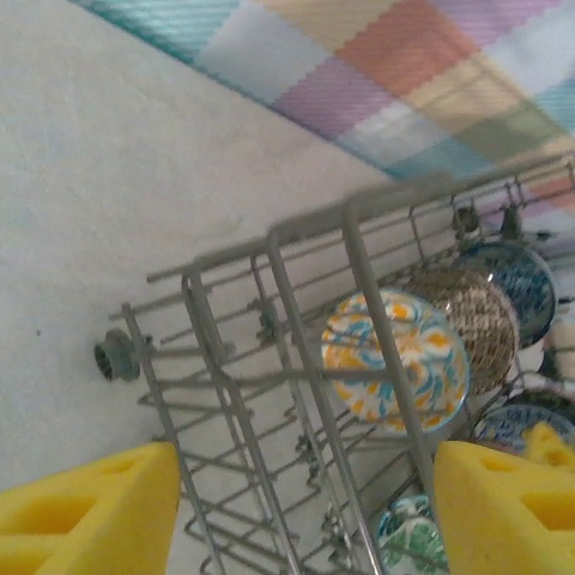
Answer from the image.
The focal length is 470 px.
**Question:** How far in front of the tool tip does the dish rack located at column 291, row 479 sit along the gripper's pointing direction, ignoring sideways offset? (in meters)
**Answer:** Approx. 0.211 meters

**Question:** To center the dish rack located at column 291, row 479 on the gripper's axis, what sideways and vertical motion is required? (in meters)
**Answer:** 0.009 meters left, 0.238 meters down

